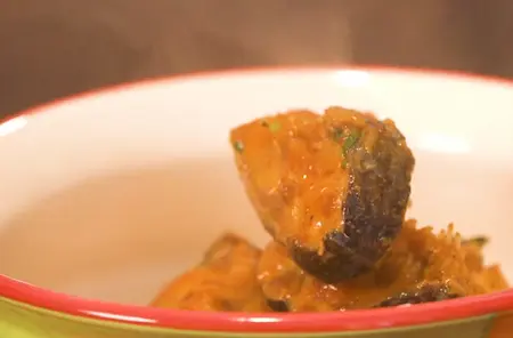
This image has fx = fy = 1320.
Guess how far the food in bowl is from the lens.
353 mm
